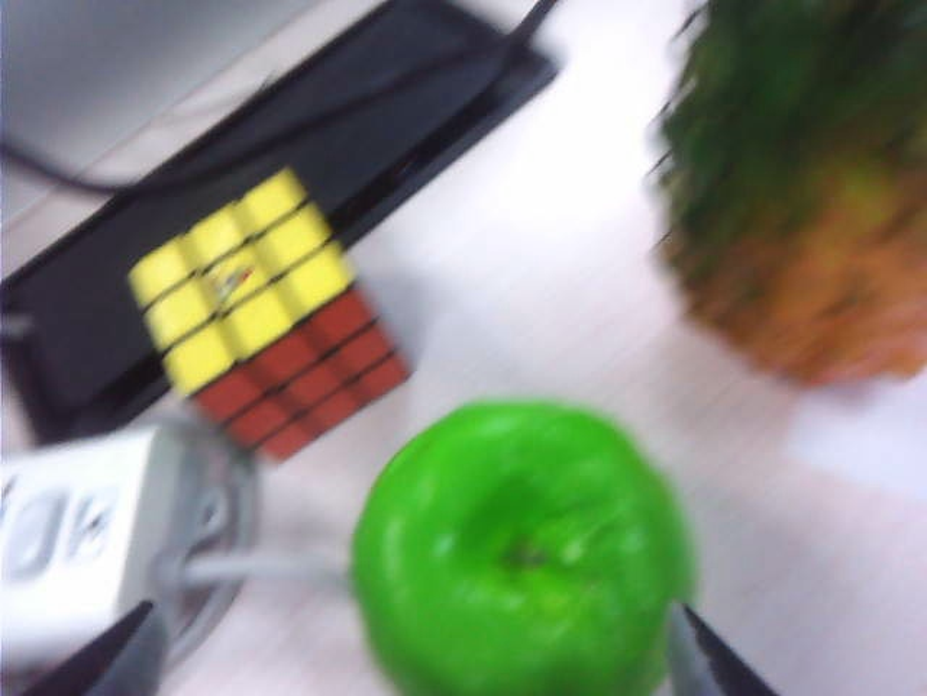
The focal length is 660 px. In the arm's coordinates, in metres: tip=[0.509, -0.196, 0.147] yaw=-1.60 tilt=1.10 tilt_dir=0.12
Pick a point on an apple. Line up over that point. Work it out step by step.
Apple: pixel (523, 557)
Where the gripper would land: (477, 652)
Gap right in the image ≈ 0.009 m
Gap up in the image ≈ 0.017 m
Image right, in the arm's axes = (cos(yaw), sin(yaw)) = (cos(-1.60), sin(-1.60)) = (-0.029, -1.000)
Image up, in the arm's axes = (-sin(yaw), cos(yaw)) = (1.000, -0.029)
Move = gap right × image right + gap up × image up = 0.009 × (-0.029, -1.000) + 0.017 × (1.000, -0.029) = (0.017, -0.009) m
New position = tip + move = (0.509, -0.196) + (0.017, -0.009) = (0.526, -0.205) m
Distance to move = √(0.017² + (-0.009)²) = 0.019 m
Lined up before the move (within 0.02 m)? 0.019 < 0.02, so yes
